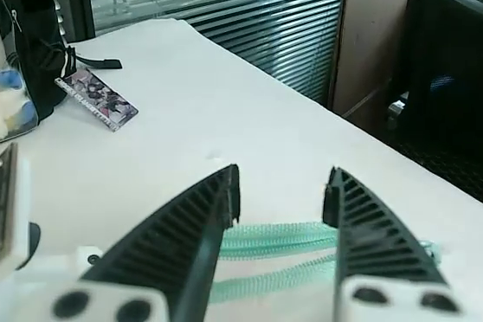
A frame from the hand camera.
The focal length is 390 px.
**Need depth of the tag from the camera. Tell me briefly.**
20.7 in, roughly.

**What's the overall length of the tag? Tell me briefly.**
About 4.0 in, I think.

